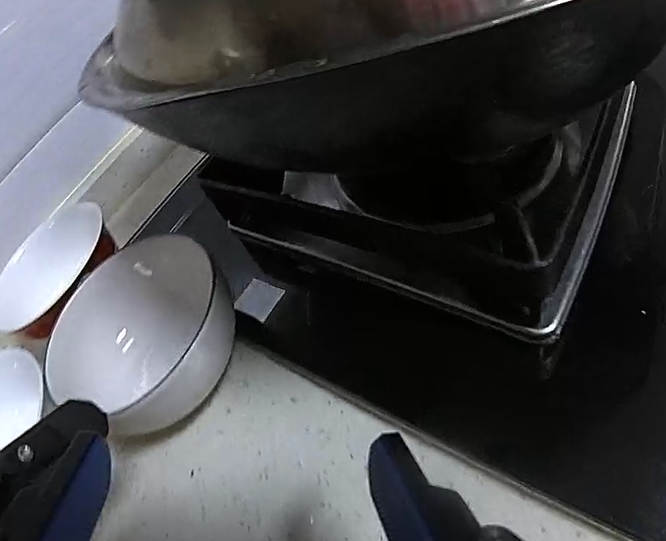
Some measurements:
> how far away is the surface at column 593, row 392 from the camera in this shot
0.174 meters
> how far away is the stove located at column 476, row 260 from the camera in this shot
0.179 meters
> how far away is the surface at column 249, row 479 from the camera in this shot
0.206 meters
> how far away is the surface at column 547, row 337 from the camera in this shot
0.189 meters
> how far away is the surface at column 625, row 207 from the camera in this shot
0.218 meters
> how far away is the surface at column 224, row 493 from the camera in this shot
0.205 meters
